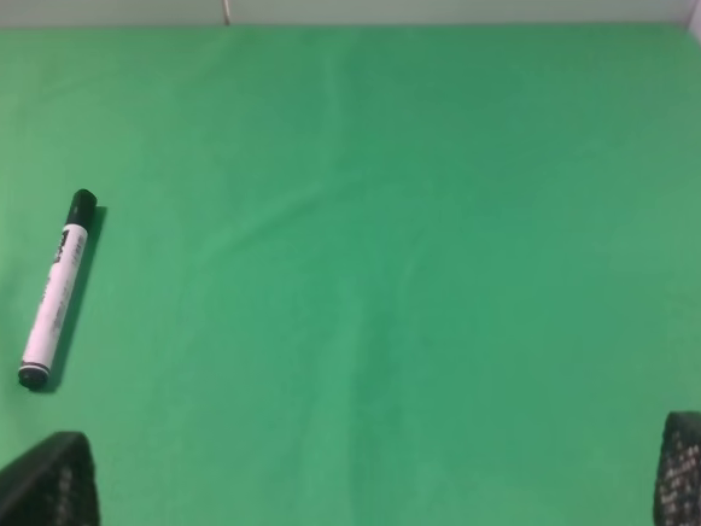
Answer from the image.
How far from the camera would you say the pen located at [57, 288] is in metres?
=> 0.437
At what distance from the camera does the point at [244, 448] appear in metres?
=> 0.382
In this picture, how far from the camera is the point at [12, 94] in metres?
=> 0.589
